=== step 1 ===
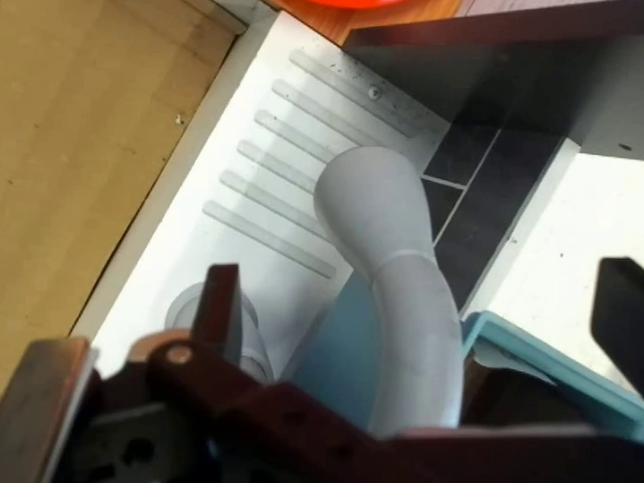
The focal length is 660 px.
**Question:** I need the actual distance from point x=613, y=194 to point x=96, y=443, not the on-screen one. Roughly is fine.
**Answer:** 1.16m

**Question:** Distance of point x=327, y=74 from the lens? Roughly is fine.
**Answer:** 0.35m

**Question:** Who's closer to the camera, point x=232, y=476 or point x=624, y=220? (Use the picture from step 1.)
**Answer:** Point x=232, y=476

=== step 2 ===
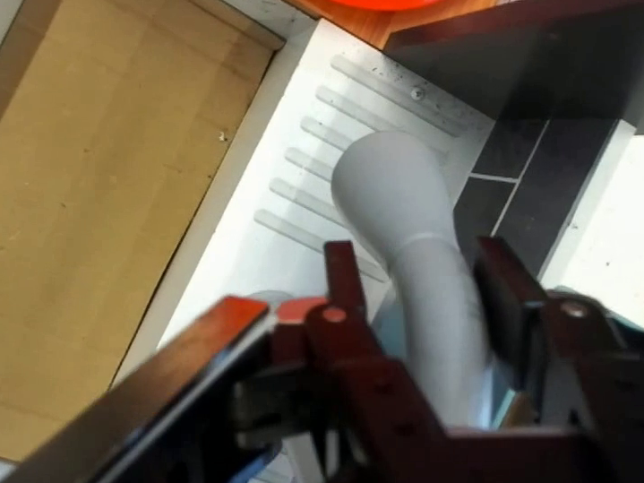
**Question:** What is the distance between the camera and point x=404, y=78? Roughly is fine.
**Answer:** 0.35m

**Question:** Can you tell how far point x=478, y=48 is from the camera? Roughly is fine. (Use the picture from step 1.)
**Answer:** 0.23m

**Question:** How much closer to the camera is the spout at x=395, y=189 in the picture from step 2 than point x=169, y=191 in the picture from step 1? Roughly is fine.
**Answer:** 0.17m

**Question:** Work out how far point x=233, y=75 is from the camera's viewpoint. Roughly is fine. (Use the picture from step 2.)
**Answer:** 0.43m

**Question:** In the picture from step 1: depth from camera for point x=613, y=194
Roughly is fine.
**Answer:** 1.13m

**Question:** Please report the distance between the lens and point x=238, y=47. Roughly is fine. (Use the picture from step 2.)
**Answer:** 0.42m

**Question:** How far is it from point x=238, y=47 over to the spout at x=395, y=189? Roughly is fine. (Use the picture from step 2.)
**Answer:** 0.27m

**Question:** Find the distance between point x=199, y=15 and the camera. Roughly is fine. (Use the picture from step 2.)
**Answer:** 0.41m

